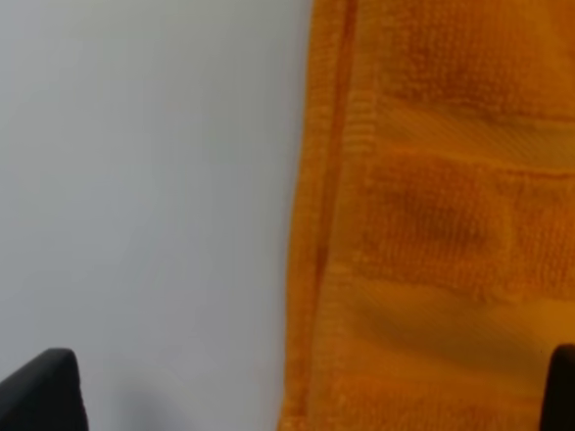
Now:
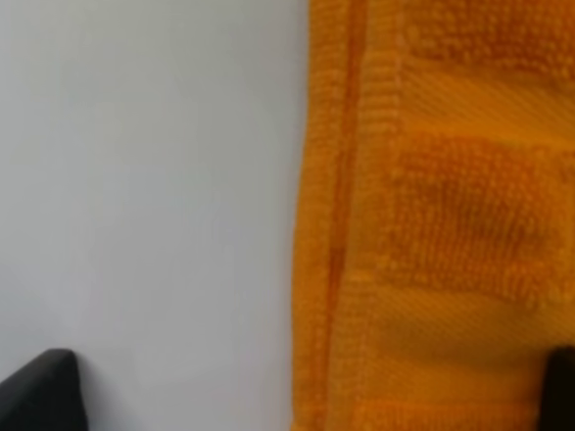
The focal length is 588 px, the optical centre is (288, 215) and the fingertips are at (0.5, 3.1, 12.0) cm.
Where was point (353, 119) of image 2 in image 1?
[337, 144]
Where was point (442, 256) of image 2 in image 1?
[404, 252]
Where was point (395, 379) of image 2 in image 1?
[366, 358]
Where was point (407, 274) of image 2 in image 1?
[376, 267]
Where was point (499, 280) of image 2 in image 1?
[450, 274]
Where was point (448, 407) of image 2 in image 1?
[411, 384]
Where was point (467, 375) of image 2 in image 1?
[426, 358]
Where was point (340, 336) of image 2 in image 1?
[322, 318]
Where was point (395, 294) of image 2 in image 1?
[366, 284]
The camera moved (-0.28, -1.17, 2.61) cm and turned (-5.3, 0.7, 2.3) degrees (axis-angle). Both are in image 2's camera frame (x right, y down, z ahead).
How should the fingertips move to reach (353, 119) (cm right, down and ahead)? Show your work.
Same point in image 1: (337, 144)
Lens distortion: small
With the camera's turn undone = (337, 144) rotated by (5.3, -0.7, -2.3) degrees = (326, 86)
Shift in y = 86 - 119 = -33 px
Pixels from centre = 86 - 215 = -129 px
Depth = (focal length * move down - pixels from centre * move ahead) / shift = (588 * (-1.17) - (-129) * 2.61) / (-33) = (-687.96 - (-336.69)) / (-33) = -351.27 / (-33) = 10.6 cm
Right of the camera = (x - centre x) * depth / focal length = (353 - 288) * 10.6 / 588 = 1.2 cm
Down from the camera = (y - centre y) * depth / focal length = (119 - 215) * 10.6 / 588 = -1.7 cm
From the fingertips = (right, down, depth) - fingertips = (1.2, -1.7, 10.6) - (0.5, 3.1, 12.0) = (0.7, -4.8, -1.4) cm
Between the fingers? no
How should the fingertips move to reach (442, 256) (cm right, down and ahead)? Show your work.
Same point in image 1: (404, 252)
Lens distortion: small
With the camera's turn undone = (404, 252) rotated by (5.3, -0.7, -2.3) degrees = (397, 193)
Shift in y = 193 - 256 = -63 px
Pixels from centre = 193 - 215 = -22 px
Depth = (focal length * move down - pixels from centre * move ahead) / shift = (588 * (-1.17) - (-22) * 2.61) / (-63) = (-687.96 - (-57.42)) / (-63) = -630.54 / (-63) = 10.0 cm
Right of the camera = (x - centre x) * depth / focal length = (442 - 288) * 10.0 / 588 = 2.6 cm
Down from the camera = (y - centre y) * depth / focal length = (256 - 215) * 10.0 / 588 = 0.7 cm
From the fingertips = (right, down, depth) - fingertips = (2.6, 0.7, 10.0) - (0.5, 3.1, 12.0) = (2.1, -2.4, -2.0) cm
Between the fingers? no
